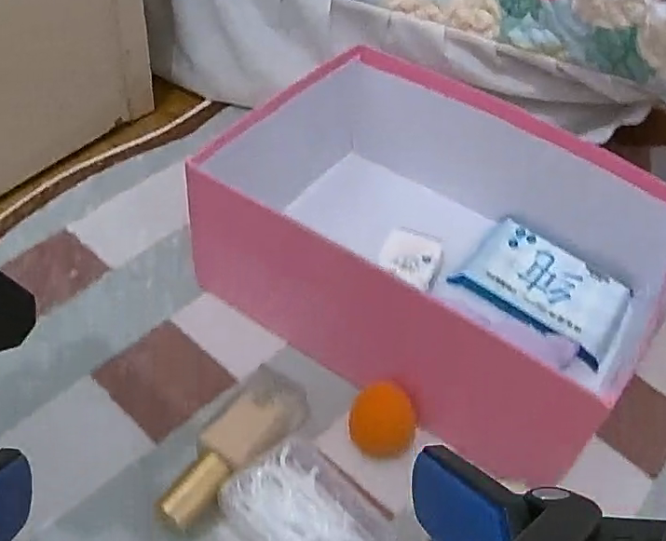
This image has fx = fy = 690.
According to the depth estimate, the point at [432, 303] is 35 centimetres from the camera.
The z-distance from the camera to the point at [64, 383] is 42 centimetres.
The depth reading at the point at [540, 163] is 49 centimetres.
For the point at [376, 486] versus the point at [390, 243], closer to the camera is the point at [376, 486].
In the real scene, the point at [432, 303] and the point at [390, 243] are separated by 15 centimetres, point to point.
